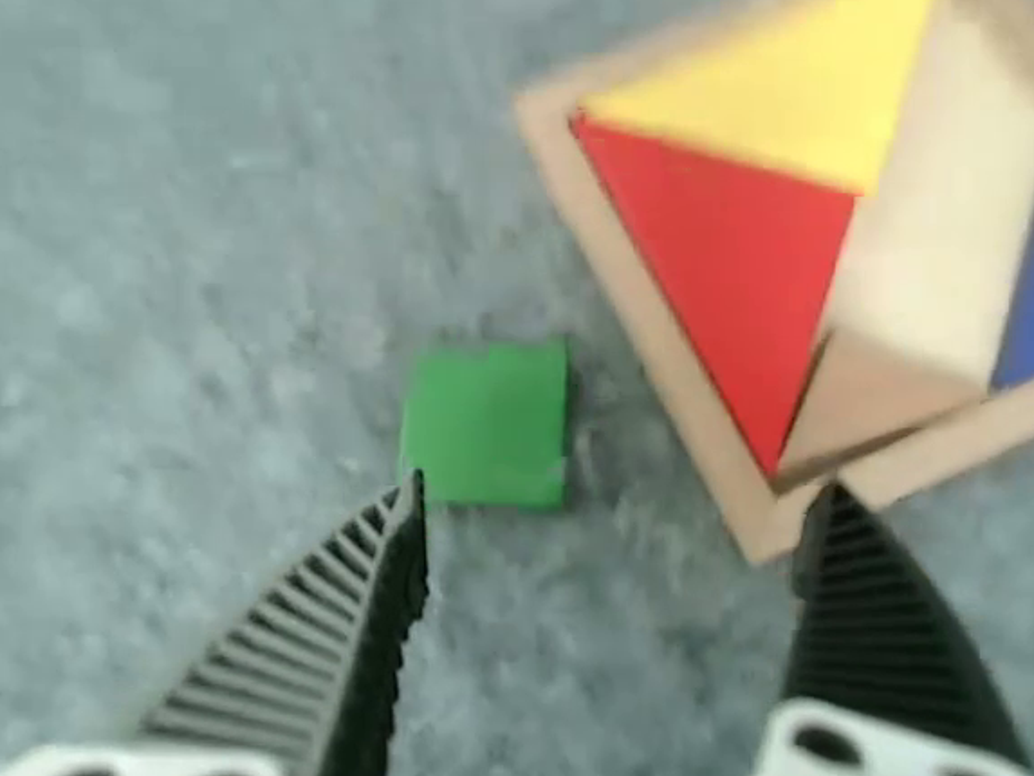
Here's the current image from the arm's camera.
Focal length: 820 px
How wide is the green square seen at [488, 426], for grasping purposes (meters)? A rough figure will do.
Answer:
0.03 m
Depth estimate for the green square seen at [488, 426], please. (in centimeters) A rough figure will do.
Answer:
16 cm
